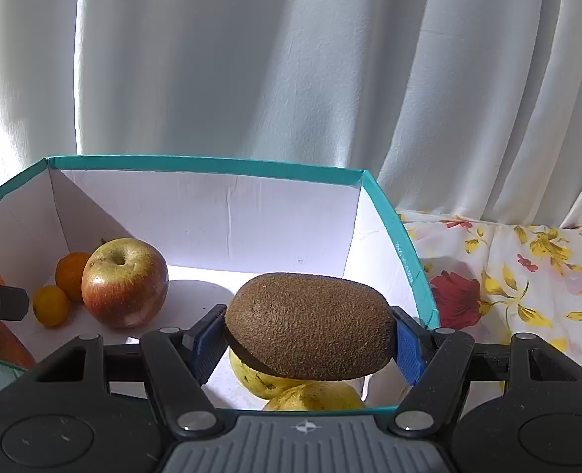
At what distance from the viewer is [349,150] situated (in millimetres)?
377

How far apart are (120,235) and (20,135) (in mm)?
203

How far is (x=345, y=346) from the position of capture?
0.11m

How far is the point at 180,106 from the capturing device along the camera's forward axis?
348 millimetres

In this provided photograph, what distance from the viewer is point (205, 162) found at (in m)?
0.27

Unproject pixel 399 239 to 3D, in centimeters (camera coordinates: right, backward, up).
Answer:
(6.1, -20.1, -0.2)

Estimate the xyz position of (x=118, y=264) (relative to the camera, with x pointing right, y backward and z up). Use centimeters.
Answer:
(-12.4, -24.4, -2.1)

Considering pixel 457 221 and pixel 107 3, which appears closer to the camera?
pixel 107 3

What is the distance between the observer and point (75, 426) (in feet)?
0.16

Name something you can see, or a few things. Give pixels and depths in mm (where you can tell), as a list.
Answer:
- apple (126, 284): 229 mm
- yellow-green fruits (262, 381)
- brown kiwi (309, 324): 114 mm

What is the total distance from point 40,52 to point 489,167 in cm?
52.6

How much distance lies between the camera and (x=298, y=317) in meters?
0.12

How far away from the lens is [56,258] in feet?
0.99

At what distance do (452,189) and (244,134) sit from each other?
251 mm

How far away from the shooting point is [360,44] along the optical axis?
309 mm

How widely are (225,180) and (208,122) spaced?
118 millimetres

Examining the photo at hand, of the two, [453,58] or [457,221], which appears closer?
[453,58]

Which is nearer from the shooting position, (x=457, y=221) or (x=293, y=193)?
(x=293, y=193)
